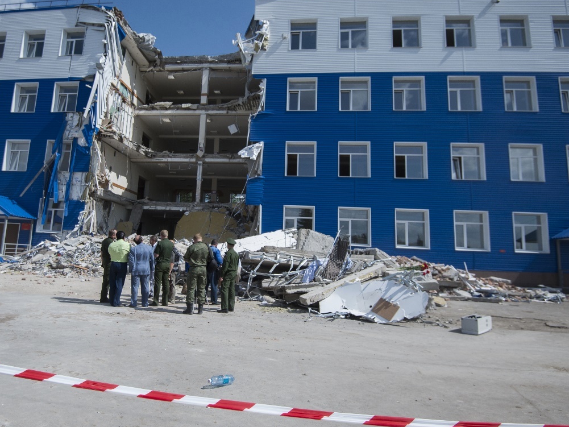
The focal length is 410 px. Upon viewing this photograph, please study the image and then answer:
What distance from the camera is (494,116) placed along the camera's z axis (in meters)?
23.5

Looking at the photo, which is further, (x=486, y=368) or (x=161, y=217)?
(x=161, y=217)

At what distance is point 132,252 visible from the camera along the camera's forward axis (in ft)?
30.4

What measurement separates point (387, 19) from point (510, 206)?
491 inches

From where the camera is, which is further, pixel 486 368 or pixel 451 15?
pixel 451 15

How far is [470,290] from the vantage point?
18396 mm

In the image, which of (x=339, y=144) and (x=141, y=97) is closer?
(x=339, y=144)

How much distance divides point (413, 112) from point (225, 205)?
40.7ft

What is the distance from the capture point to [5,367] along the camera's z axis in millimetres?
4411

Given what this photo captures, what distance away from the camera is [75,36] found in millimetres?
24812

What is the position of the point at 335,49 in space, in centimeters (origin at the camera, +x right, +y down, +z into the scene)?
(294, -969, 2410)

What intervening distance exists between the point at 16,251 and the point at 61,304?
16.8 metres

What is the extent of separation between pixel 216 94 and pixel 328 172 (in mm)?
14092

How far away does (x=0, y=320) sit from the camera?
6.84 m

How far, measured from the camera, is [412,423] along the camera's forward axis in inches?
158

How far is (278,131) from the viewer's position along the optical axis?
77.2 ft

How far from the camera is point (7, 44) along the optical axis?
24.9m

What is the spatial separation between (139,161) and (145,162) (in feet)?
1.92

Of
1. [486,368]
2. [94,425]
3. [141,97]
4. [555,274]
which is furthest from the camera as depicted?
[141,97]

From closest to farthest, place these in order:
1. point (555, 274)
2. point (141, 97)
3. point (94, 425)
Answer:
point (94, 425) → point (555, 274) → point (141, 97)

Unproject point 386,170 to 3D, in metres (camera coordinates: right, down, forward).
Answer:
(5.50, -2.40, 23.05)

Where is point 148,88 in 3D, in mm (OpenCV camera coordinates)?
(-11024, -10049, 31393)

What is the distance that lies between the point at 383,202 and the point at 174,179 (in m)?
19.7
